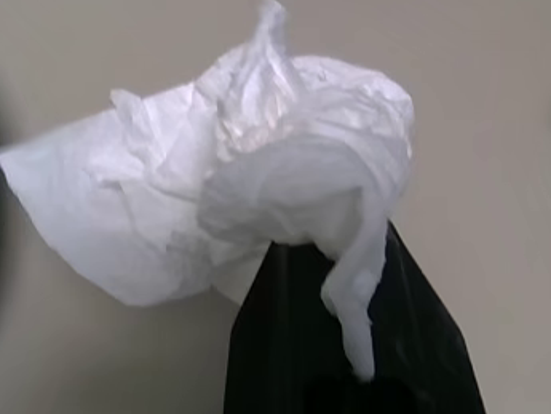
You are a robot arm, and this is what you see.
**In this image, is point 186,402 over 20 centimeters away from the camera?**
no

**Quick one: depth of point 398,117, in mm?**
115 millimeters from the camera.

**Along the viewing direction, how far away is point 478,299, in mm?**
It's about 173 millimeters away.

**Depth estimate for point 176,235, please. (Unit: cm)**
It's roughly 13.1 centimeters from the lens.

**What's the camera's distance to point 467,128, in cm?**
About 19.7 centimeters.

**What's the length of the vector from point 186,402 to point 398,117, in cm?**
roughly 9.2 centimeters

